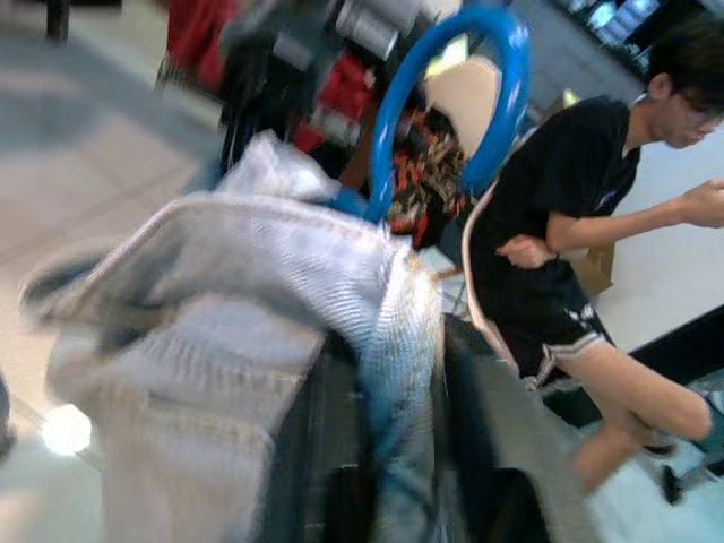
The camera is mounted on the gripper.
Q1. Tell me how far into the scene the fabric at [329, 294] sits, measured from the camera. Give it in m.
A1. Approximately 0.087 m

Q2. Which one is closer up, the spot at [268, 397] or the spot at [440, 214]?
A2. The spot at [268, 397]

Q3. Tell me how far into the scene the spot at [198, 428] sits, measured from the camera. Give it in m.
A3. Approximately 0.114 m

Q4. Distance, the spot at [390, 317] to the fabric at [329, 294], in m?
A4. Approximately 0.015 m

